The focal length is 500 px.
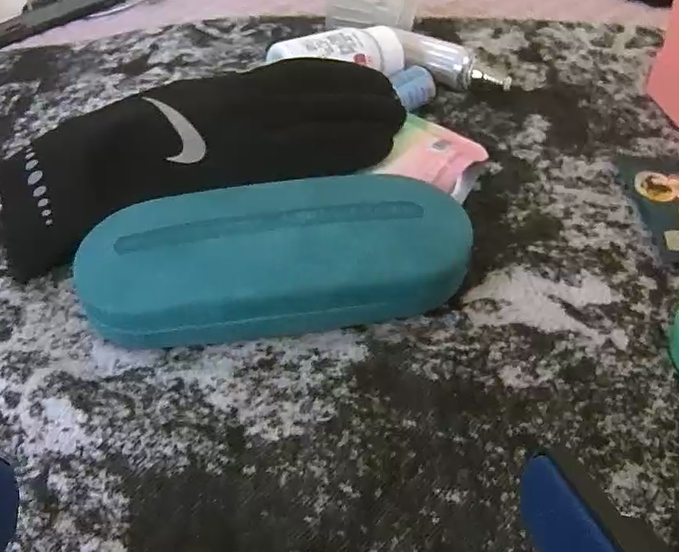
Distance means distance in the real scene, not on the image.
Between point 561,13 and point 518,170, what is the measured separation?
24.0 cm

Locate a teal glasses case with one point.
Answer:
[275, 258]

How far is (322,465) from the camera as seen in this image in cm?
18.3

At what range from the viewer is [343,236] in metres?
0.216

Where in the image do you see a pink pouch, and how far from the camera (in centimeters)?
(441, 151), 27.7 centimeters

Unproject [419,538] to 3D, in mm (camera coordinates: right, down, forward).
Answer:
(28, 84, 167)

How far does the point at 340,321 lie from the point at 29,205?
0.158 m

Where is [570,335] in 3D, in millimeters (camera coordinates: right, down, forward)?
(95, 24, 218)

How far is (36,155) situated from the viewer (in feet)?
0.835

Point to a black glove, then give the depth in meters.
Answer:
(209, 142), 0.258 meters

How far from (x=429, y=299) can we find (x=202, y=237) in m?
0.091

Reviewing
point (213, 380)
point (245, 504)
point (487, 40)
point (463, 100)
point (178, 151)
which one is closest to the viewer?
point (245, 504)

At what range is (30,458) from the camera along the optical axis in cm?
17.7

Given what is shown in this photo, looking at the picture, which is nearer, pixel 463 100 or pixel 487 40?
pixel 463 100

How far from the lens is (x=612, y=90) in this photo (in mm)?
340

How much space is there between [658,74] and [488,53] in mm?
123

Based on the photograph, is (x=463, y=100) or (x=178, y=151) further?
(x=463, y=100)

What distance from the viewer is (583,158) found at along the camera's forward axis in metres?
0.293

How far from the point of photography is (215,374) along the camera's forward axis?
206mm

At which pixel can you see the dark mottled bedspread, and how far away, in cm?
(242, 458), 18.4 cm

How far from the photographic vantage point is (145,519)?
16.6cm
